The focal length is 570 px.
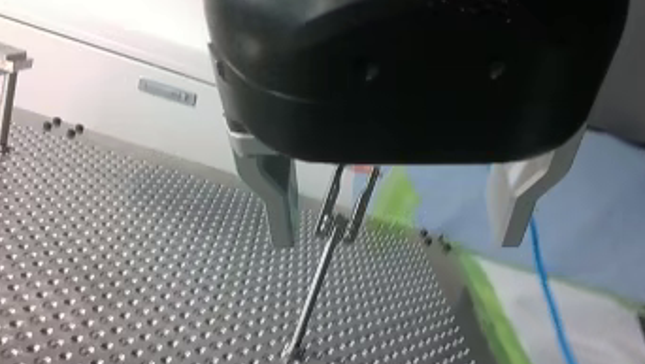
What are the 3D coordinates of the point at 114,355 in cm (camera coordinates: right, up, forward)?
(-14.0, -11.7, 38.7)

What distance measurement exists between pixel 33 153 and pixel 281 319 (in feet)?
1.204

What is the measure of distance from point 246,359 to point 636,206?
0.965 meters

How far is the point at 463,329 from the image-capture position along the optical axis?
0.583 m

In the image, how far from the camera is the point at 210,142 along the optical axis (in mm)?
1271

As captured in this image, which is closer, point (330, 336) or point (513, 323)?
point (330, 336)

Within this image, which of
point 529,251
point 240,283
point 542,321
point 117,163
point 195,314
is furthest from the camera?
point 529,251

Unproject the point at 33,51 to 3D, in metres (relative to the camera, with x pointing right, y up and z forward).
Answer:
(-0.582, 0.261, 1.206)

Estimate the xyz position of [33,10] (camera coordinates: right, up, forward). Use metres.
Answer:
(-0.604, 0.357, 1.254)

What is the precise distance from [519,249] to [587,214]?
0.635ft

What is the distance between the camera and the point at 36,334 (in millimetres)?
382

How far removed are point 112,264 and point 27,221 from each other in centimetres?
9.0

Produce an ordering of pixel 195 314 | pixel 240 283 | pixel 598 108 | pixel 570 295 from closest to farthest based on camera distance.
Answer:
1. pixel 195 314
2. pixel 240 283
3. pixel 570 295
4. pixel 598 108

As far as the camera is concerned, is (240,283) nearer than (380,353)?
No

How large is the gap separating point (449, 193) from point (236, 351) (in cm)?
75.5

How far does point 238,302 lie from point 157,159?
1.111ft

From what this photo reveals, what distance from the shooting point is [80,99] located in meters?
1.235

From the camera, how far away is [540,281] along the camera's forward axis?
31.94 inches

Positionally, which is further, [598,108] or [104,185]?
[598,108]

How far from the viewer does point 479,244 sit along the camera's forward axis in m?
1.013

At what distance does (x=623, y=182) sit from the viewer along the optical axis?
1.160 metres

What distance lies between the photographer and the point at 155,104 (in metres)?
1.244

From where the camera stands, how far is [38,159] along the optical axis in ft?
2.141
